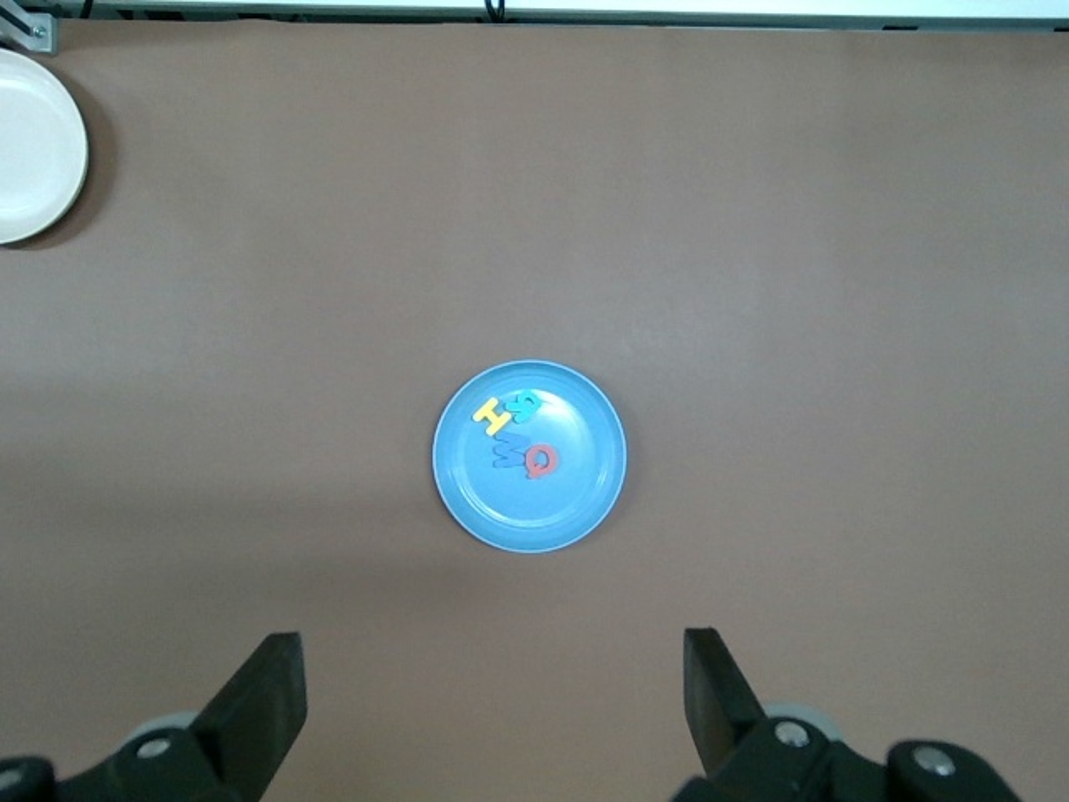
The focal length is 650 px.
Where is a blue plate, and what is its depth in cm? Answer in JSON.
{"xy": [528, 438], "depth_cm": 67.8}
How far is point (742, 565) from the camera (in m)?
0.683
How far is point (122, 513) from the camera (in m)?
0.682
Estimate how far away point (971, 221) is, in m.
0.678
